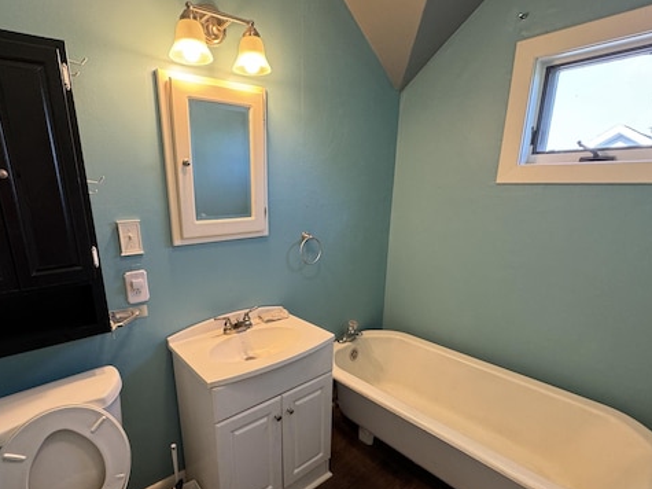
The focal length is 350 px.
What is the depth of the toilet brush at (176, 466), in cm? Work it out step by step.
Edges: (173, 443), (178, 482)
Real span across the view ≈ 18.6 cm
Span in the image = √((178 - 173)² + (482 - 443)²) = 39 px
Depth = focal length · real span / span in the image = 350 · 18.6 / 39 = 166.9 cm
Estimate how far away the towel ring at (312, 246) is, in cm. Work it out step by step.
Edges: (308, 232), (308, 265)
Real span across the view ≈ 18.7 cm
Span in the image = 265 - 232 = 33 px
Depth = focal length · real span / span in the image = 350 · 18.7 / 33 = 198.3 cm
